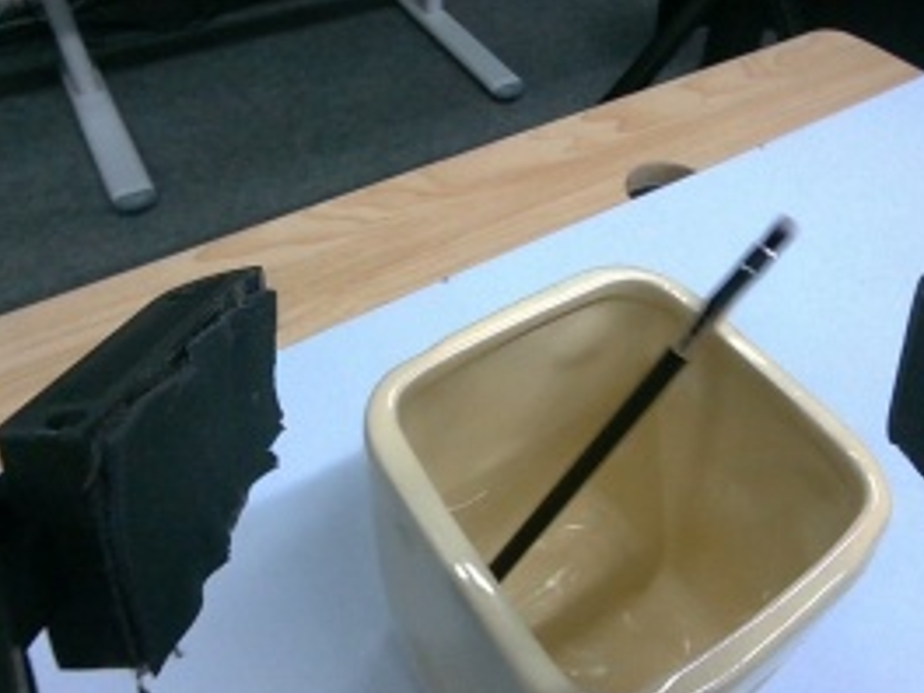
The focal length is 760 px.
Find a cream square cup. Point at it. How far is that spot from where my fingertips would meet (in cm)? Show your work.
Where the fingertips would meet: at (579, 338), depth: about 11.4 cm
Cream square cup: at (708, 544), depth: about 20.4 cm
Ahead = object depth - fingertip depth = 20.4 - 11.4 = 9.0 cm
Right of the fingertips: about 4.3 cm
Down from the fingertips: about 6.2 cm
Straight-line distance = sqrt(ahead^2 + right^2 + down^2) = sqrt(9.0^2 + 4.3^2 + 6.2^2) = 11.7 cm
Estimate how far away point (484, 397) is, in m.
0.178
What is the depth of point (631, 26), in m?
1.824
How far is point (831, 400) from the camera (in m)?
0.296
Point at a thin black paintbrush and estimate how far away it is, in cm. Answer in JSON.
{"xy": [582, 463], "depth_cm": 20.1}
